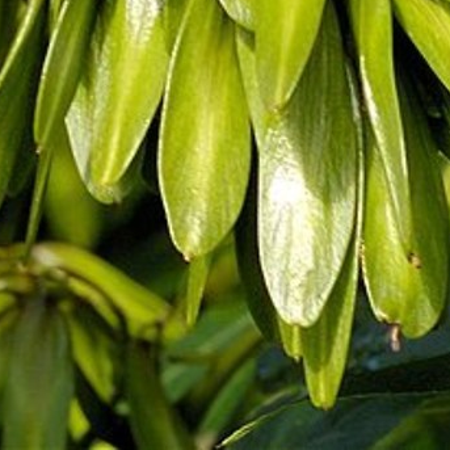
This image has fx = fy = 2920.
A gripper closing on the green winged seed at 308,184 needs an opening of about 1.0cm.
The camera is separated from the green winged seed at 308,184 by 31.0cm.
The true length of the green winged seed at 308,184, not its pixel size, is 3.4cm.
